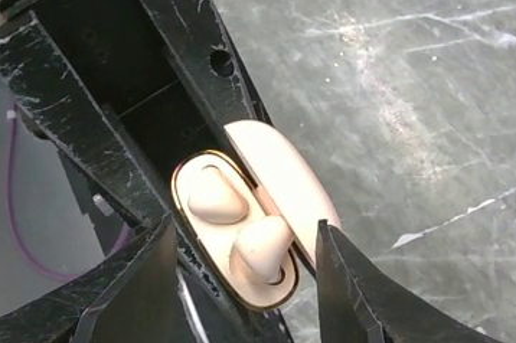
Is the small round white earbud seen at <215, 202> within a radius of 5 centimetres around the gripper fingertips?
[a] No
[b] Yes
[b]
